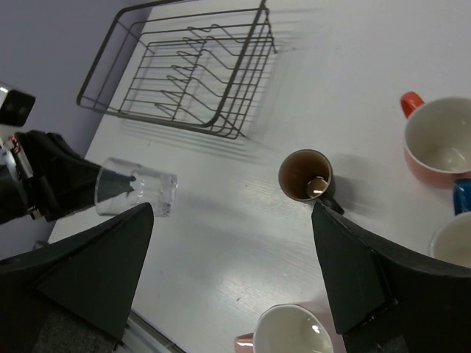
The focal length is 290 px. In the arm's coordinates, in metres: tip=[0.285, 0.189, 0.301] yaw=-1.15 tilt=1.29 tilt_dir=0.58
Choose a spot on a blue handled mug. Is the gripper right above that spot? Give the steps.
Blue handled mug: pixel (450, 244)
Where the gripper would land: (345, 257)
Error right in the image: about 0.111 m
Error up in the image: about -0.001 m
Image right, in the arm's axes = (cos(yaw), sin(yaw)) = (cos(-1.15), sin(-1.15)) = (0.408, -0.913)
Image up, in the arm's axes = (-sin(yaw), cos(yaw)) = (0.913, 0.408)
Move = error right * image right + error up * image up = 0.111 * (0.408, -0.913) + (-0.001) * (0.913, 0.408) = (0.044, -0.102) m
Target = tip + move = (0.285, 0.189) + (0.044, -0.102) = (0.329, 0.087) m
Length of the move = sqrt(0.044^2 + (-0.102)^2) = 0.111 m
Lined up (within 0.02 m)? 0.111 >= 0.02, so no
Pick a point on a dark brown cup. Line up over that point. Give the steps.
Dark brown cup: pixel (306, 179)
Where the gripper would land: (345, 257)
Error right in the image: about -0.038 m
Error up in the image: about 0.112 m
Image right, in the arm's axes = (cos(yaw), sin(yaw)) = (cos(-1.15), sin(-1.15)) = (0.408, -0.913)
Image up, in the arm's axes = (-sin(yaw), cos(yaw)) = (0.913, 0.408)
Move = error right * image right + error up * image up = -0.038 * (0.408, -0.913) + 0.112 * (0.913, 0.408) = (0.087, 0.080) m
Target = tip + move = (0.285, 0.189) + (0.087, 0.080) = (0.372, 0.269) m
Length of the move = sqrt(0.087^2 + 0.080^2) = 0.118 m
Already lined up (within 0.02 m)? 0.118 >= 0.02, so no
